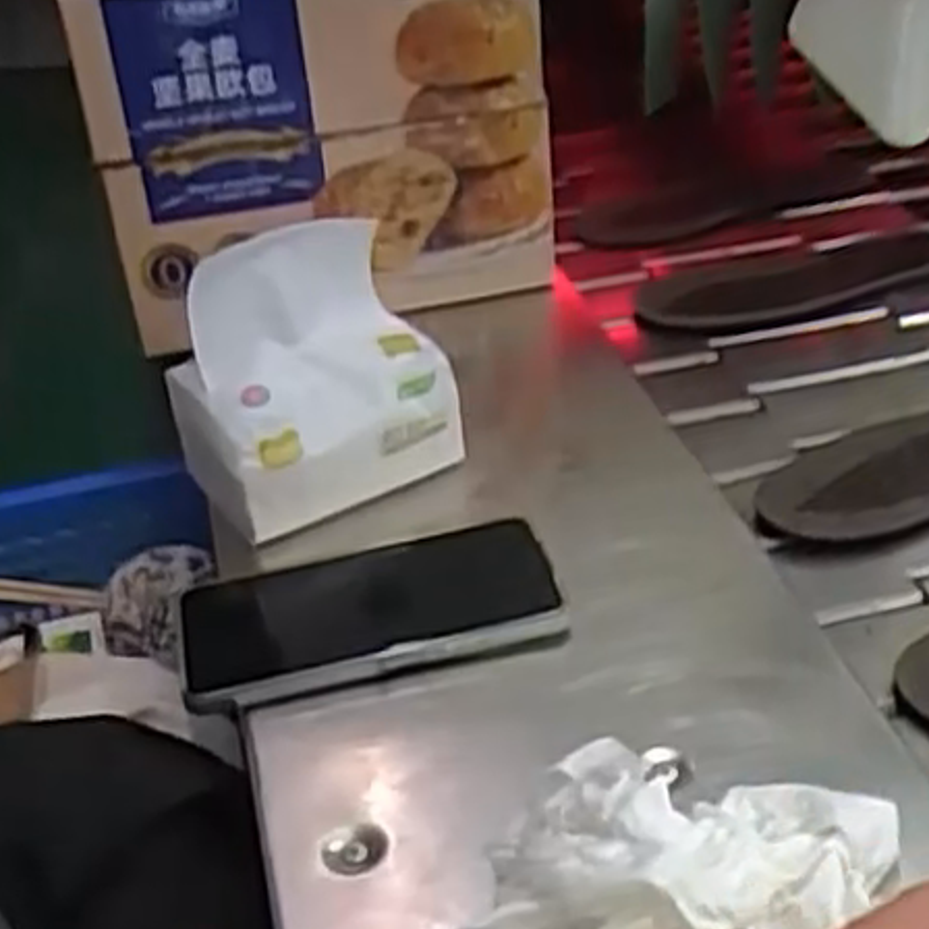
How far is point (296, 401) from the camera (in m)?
0.610
